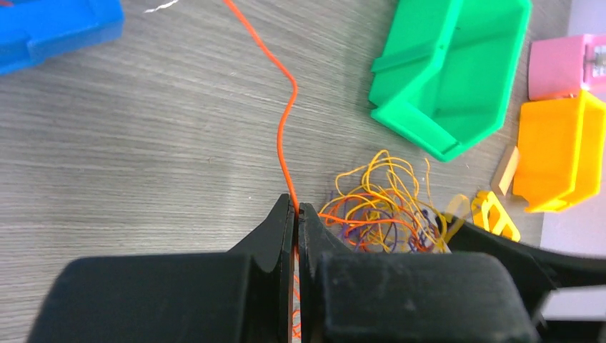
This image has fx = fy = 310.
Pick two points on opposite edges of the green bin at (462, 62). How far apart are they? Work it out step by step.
Real span ~ 13.5 cm
Edges: (381, 55), (511, 86)
Span in pixels = sqrt((511 - 381)**2 + (86 - 55)**2) = 134 px
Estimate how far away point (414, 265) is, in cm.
3.4
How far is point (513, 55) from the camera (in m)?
0.310
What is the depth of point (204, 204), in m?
0.227
